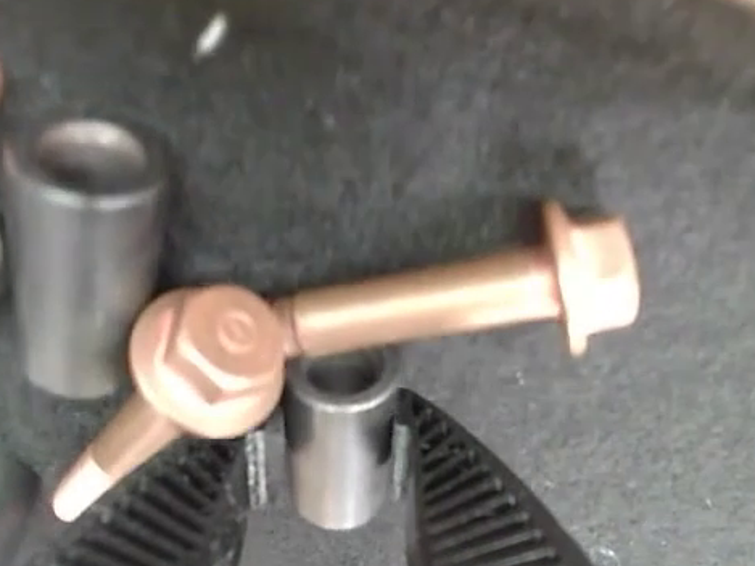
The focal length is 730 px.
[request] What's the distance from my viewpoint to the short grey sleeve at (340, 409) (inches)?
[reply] Somewhere near 4.4 inches.
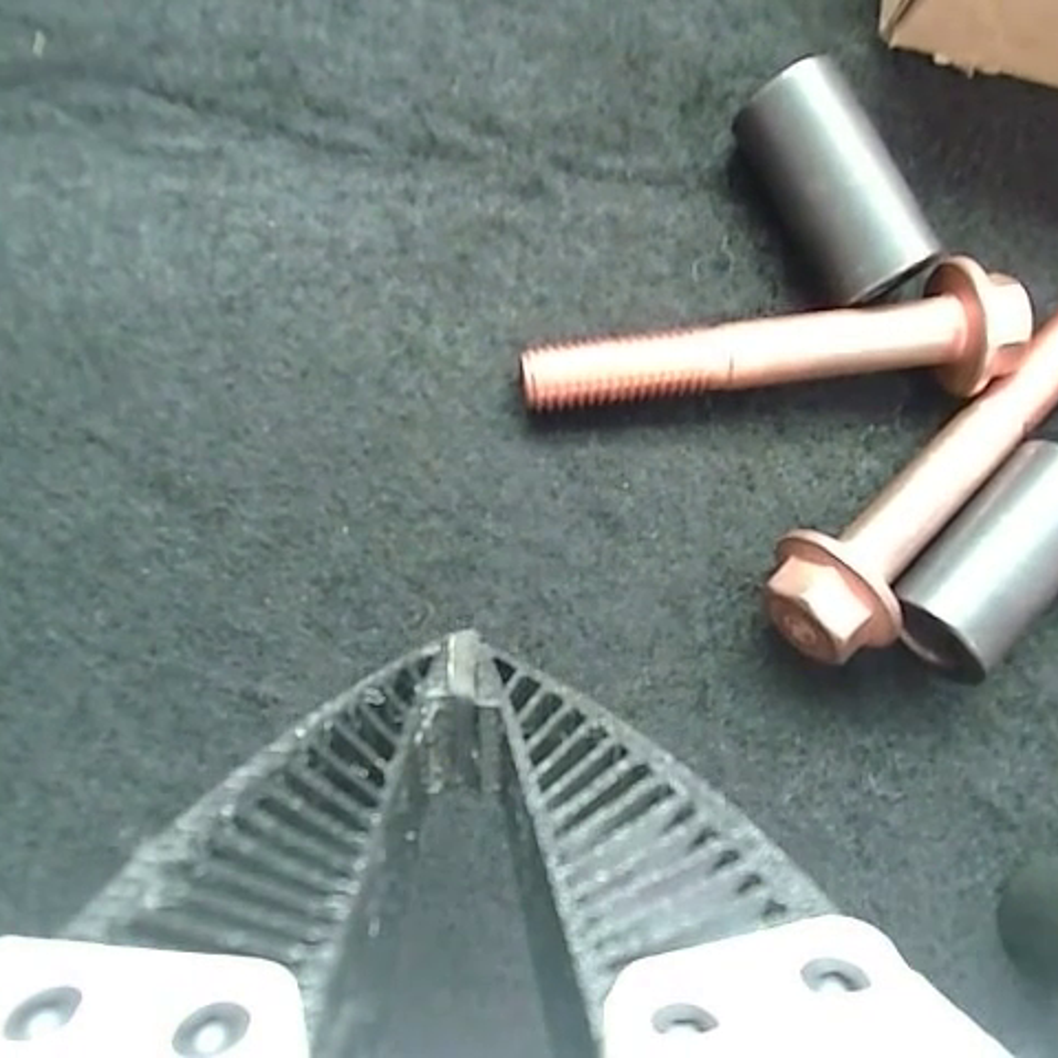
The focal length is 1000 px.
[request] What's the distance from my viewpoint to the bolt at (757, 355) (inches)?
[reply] Somewhere near 5.8 inches.
